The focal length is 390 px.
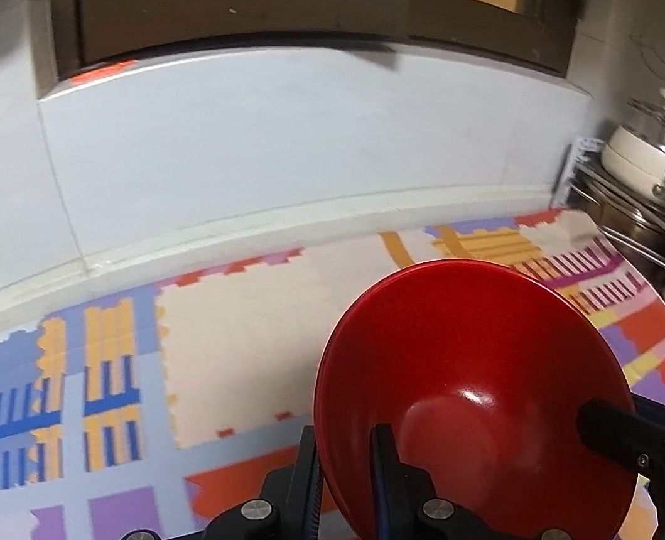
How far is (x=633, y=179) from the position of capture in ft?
1.431

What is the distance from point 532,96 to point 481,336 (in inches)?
18.74

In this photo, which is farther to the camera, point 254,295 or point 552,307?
point 254,295

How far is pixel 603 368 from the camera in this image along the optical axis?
0.111m

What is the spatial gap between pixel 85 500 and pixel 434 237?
475 mm

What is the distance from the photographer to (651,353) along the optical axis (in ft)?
1.161

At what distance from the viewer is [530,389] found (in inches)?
5.31

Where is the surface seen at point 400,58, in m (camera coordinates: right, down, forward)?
(0.069, -0.233, 0.371)

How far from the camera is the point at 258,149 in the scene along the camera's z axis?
37.9 cm

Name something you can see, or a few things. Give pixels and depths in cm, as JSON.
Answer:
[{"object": "red bowl", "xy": [470, 388], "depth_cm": 14.9}]

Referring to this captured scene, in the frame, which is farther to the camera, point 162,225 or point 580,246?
point 580,246

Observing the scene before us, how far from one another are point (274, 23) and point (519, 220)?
1.478ft

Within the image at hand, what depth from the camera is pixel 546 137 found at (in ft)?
1.696

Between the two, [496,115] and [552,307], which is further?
[496,115]

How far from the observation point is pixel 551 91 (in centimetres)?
46.2

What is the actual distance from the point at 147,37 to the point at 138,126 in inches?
3.75

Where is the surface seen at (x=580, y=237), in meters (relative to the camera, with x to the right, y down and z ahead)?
(0.395, -0.068, 0.531)

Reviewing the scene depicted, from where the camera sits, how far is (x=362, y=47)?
354 millimetres
